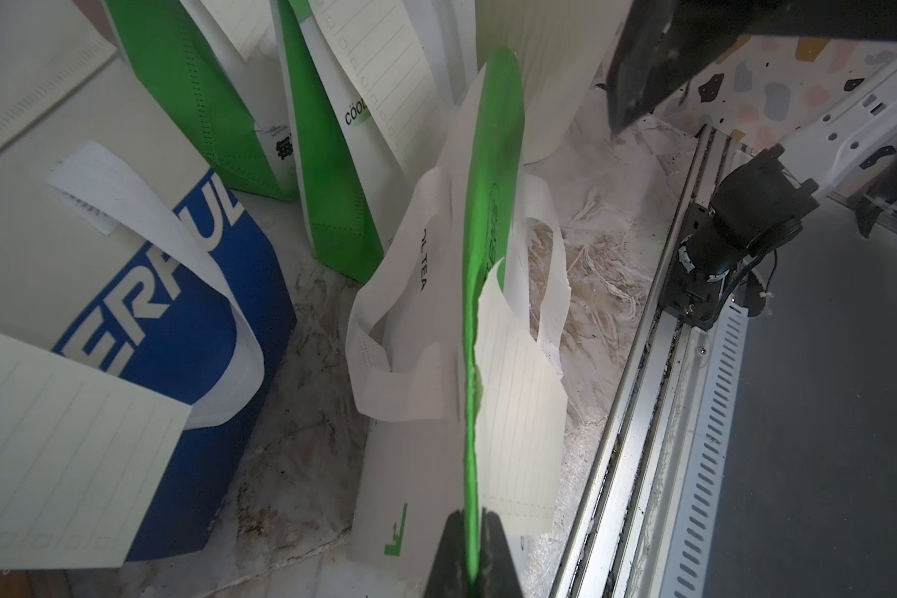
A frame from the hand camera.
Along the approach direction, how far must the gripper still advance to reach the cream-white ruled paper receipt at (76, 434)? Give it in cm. About 5.0 centimeters, forward only.
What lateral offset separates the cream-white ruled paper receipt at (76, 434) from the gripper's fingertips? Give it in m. It's 0.165 meters to the left.
